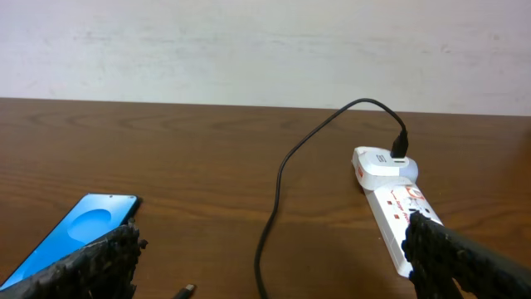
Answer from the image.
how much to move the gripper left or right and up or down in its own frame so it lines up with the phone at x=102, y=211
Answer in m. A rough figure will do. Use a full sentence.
The in-plane displacement from the gripper axis to the phone at x=102, y=211 amounts to 0.19 m left and 0.13 m down.
